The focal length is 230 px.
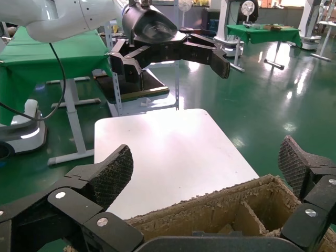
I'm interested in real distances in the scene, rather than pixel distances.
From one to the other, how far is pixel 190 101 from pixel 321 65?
9.100 feet

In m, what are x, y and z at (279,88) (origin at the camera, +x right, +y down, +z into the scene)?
(1.558, -0.524, 3.055)

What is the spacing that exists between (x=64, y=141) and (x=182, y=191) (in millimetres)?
1538

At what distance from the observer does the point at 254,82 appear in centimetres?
324.2

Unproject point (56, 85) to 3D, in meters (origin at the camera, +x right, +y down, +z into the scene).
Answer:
(-1.410, -0.508, 3.030)

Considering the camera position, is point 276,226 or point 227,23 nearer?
point 276,226

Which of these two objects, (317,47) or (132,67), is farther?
(317,47)

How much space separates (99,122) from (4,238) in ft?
3.475

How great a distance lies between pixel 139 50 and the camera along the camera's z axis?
0.284m

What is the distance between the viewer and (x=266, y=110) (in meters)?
2.544

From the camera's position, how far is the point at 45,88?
294.9 cm

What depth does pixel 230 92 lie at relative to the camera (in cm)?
301.1

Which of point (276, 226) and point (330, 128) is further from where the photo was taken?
point (330, 128)

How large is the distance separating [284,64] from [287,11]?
2.364 metres

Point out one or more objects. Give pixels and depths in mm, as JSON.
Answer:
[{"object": "white table", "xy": [164, 152], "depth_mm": 891}]

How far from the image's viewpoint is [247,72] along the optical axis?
3608 millimetres

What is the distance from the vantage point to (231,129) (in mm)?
2255

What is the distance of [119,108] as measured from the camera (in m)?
1.655
